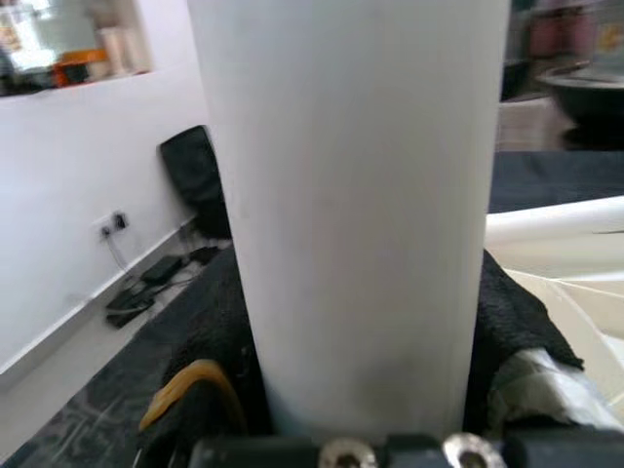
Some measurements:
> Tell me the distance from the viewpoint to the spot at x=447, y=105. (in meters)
0.049 meters or so.
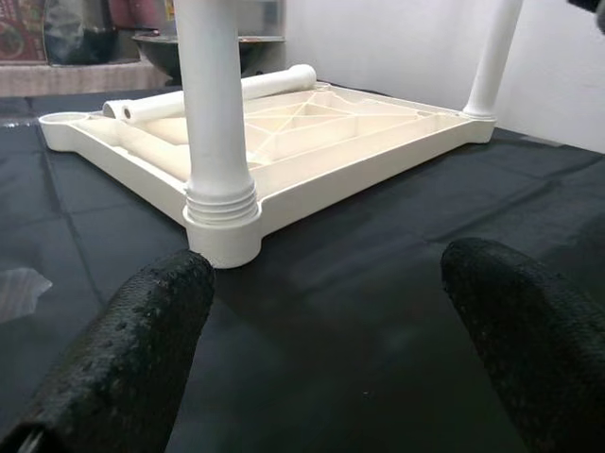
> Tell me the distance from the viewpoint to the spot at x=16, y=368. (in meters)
0.186 meters or so.
